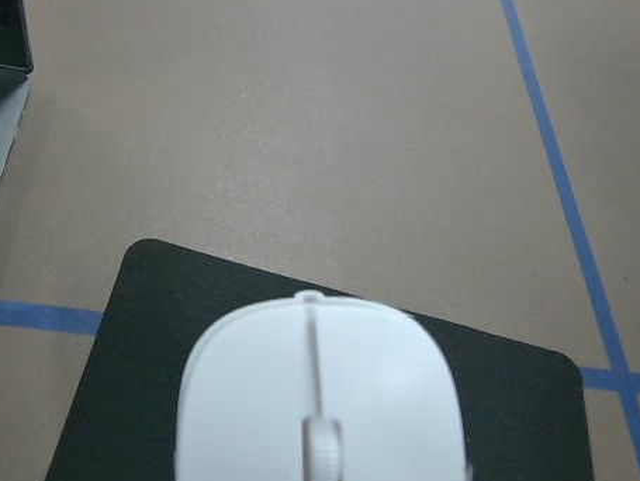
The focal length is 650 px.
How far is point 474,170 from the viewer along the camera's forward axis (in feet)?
1.16

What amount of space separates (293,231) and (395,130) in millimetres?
95

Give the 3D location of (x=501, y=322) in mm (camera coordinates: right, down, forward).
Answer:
(82, 37, 307)

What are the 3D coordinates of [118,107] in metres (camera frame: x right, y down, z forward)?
(-0.095, -0.063, 0.300)

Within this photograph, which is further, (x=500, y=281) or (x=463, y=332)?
(x=500, y=281)

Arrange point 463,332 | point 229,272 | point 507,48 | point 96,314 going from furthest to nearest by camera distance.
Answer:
point 507,48
point 463,332
point 229,272
point 96,314

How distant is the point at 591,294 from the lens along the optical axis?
0.33 m

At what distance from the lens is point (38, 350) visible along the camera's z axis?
230 mm

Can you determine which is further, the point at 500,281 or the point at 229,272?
the point at 500,281

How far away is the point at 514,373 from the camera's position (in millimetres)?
292

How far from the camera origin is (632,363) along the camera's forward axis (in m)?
0.32

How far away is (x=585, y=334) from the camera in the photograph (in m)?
0.32

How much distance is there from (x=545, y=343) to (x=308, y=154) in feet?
0.46

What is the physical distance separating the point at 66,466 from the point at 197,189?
0.13 meters

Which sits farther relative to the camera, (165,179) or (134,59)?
(134,59)

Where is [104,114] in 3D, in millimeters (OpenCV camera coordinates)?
(-100, -59, 295)

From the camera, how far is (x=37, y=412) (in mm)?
220

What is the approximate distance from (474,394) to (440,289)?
50 millimetres

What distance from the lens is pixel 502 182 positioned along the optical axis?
1.171 ft

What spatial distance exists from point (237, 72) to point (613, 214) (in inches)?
8.66

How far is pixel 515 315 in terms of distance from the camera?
31.1 cm

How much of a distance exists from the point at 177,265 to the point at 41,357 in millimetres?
64

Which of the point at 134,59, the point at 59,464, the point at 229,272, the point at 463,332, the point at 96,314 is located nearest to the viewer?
the point at 59,464
